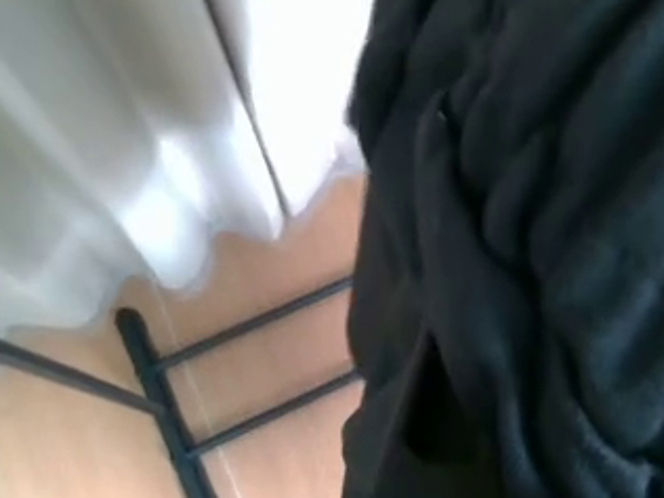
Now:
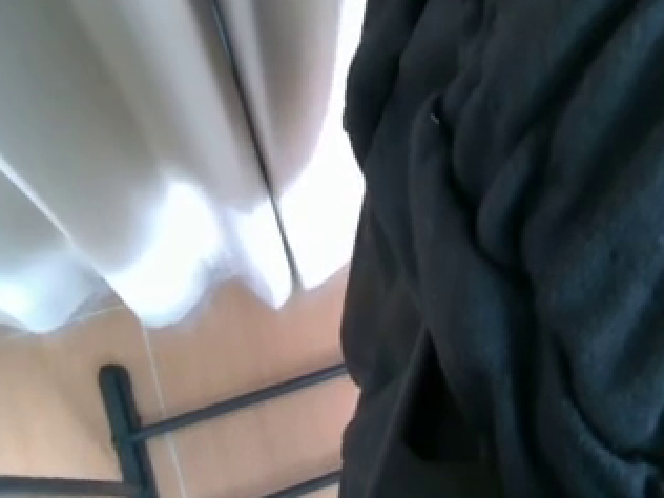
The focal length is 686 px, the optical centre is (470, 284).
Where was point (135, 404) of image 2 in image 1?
[151, 340]
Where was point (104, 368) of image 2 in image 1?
[119, 314]
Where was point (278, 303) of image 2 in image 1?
[270, 238]
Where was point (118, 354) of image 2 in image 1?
[129, 299]
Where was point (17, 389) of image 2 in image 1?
[43, 341]
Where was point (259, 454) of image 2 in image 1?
[268, 373]
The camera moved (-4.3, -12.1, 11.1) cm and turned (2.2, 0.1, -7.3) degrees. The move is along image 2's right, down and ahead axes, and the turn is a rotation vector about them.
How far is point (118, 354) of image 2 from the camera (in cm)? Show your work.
In image 1: (129, 299)
Lens distortion: small
Without the rotation = (129, 299) rotated by (-2.2, -0.1, 7.3) degrees = (127, 282)
Shift in y = 282 - 354 = -72 px
Pixels from centre = 282 - 284 = -2 px
Depth = (focal length * move down - pixels from centre * move ahead) / shift = (686 * (-12.1) - (-2) * 11.1) / (-72) = (-8300.6 - (-22.2)) / (-72) = -8278.4 / (-72) = 115.0 cm
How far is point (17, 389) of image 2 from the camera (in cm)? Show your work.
In image 1: (43, 341)
Lens distortion: too large to triangulate
Depth by eye ~ 111.4 cm
